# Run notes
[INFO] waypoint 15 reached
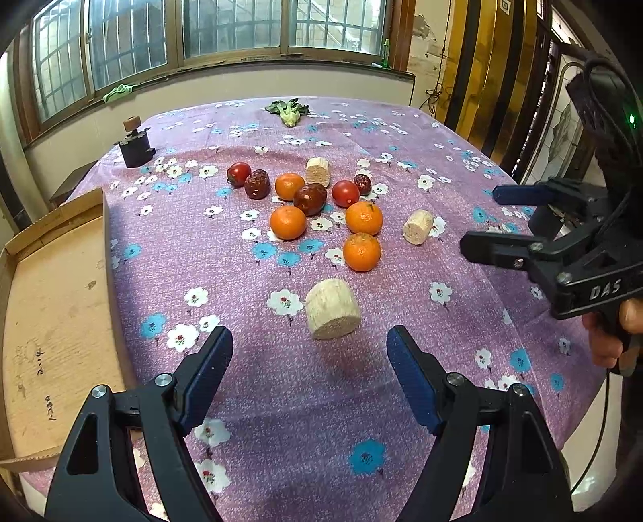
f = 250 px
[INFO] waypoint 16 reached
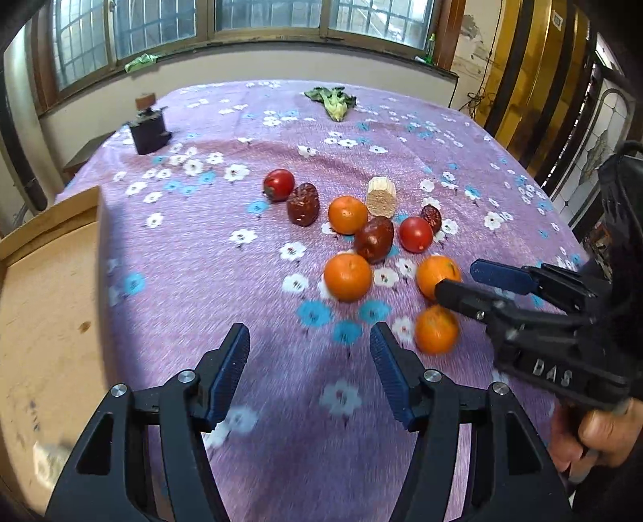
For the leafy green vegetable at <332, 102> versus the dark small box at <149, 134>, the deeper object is the leafy green vegetable.
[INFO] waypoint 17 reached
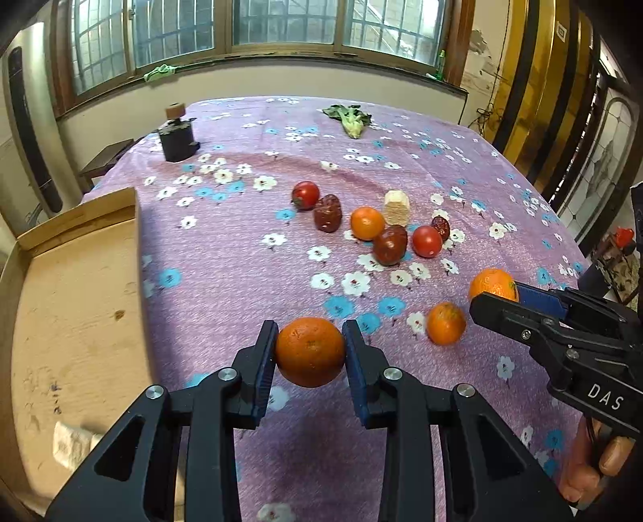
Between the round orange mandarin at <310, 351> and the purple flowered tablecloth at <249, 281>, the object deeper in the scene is the purple flowered tablecloth.
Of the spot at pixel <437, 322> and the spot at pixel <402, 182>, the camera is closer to the spot at pixel <437, 322>.
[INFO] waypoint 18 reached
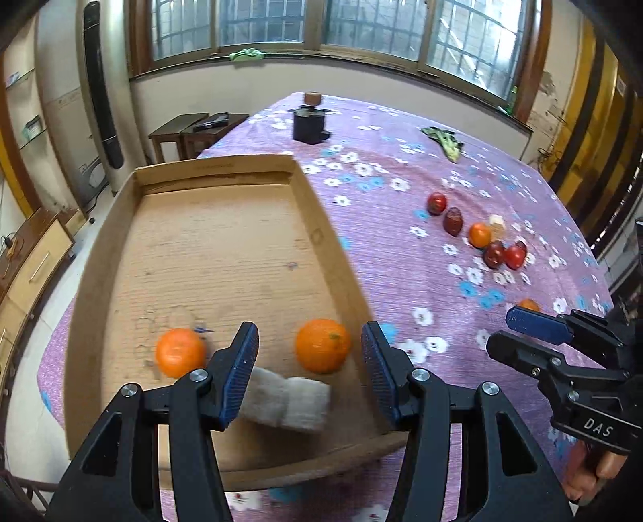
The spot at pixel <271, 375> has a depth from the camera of 4.8 in.
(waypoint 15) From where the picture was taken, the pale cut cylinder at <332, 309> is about 5.9 in away.
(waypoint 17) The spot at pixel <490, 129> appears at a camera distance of 41.9 in.
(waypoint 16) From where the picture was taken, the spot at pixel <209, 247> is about 7.5 in away.
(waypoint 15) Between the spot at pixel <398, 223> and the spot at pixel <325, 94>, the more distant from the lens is the spot at pixel <325, 94>.
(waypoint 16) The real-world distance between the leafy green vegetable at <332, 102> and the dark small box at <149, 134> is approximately 12.3 in.
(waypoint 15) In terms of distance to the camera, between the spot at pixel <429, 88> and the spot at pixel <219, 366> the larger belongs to the spot at pixel <429, 88>.
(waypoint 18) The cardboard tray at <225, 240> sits 8.8 in from the camera.
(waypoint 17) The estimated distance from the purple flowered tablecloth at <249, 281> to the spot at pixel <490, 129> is 66.4 in.
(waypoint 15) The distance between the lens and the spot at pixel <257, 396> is 5.4 in.
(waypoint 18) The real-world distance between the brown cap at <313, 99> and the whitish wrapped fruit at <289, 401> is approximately 16.5 in.
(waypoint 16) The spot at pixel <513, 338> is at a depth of 2.9 in.
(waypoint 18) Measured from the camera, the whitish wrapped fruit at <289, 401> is 4.7 in away.
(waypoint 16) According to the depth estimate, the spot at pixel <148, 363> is 5.1 in from the camera.
